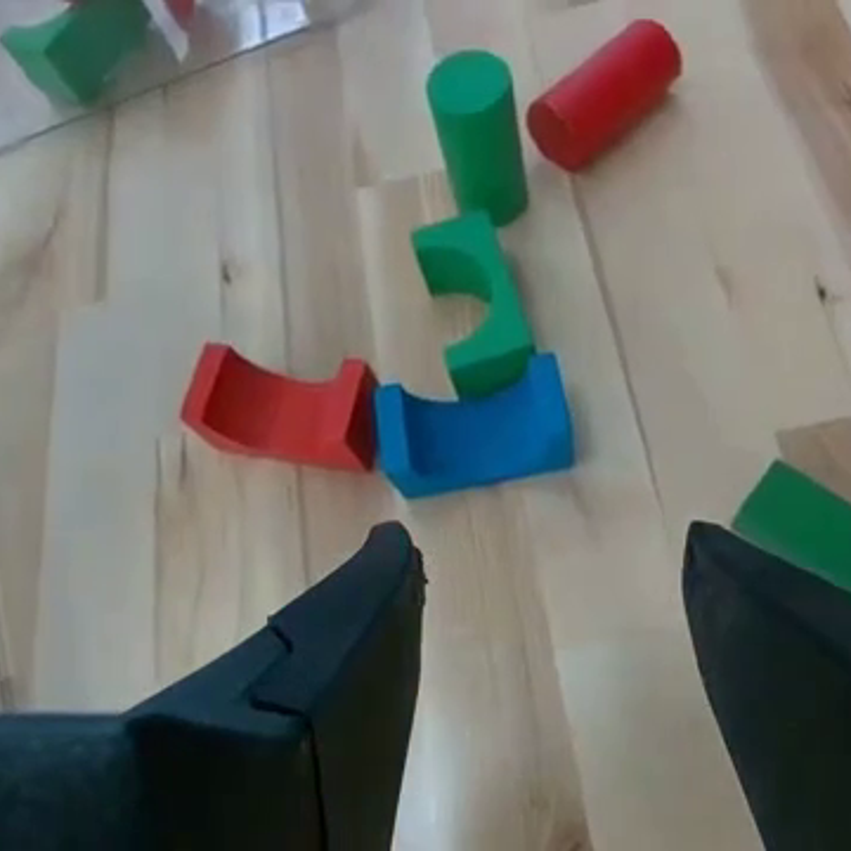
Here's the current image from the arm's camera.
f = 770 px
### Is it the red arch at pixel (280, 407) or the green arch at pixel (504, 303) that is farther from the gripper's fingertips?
the red arch

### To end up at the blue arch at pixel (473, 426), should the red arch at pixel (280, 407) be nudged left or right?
right

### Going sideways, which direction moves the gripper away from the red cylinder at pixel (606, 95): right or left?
left

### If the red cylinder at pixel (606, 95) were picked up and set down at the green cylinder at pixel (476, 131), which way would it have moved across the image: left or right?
left

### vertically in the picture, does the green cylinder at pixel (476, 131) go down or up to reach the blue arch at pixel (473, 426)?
down

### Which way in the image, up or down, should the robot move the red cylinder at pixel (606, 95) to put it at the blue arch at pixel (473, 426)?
down

